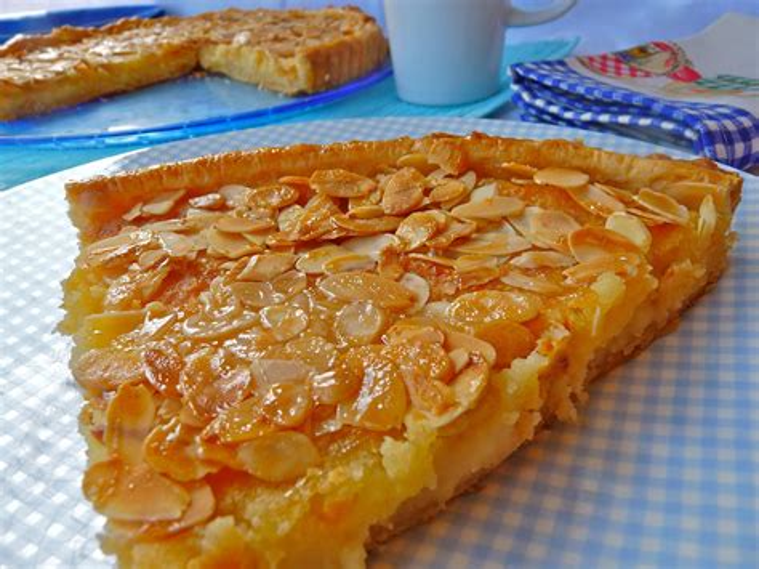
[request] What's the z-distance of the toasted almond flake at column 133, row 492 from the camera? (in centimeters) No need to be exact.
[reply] approx. 21 cm
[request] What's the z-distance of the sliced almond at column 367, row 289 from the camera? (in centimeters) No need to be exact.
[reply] approx. 25 cm
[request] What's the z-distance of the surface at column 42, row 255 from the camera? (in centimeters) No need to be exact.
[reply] approx. 31 cm
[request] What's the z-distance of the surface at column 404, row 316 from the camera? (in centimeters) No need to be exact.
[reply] approx. 25 cm
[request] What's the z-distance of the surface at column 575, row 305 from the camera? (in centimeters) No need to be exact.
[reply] approx. 25 cm
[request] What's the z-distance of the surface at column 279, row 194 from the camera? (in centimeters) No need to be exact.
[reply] approx. 30 cm
